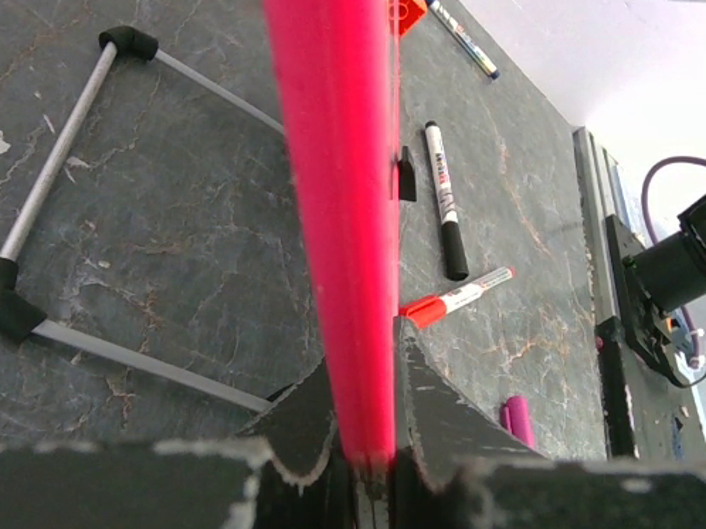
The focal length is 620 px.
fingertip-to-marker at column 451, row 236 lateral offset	Right: 44 mm.
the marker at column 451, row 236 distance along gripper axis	168 mm.
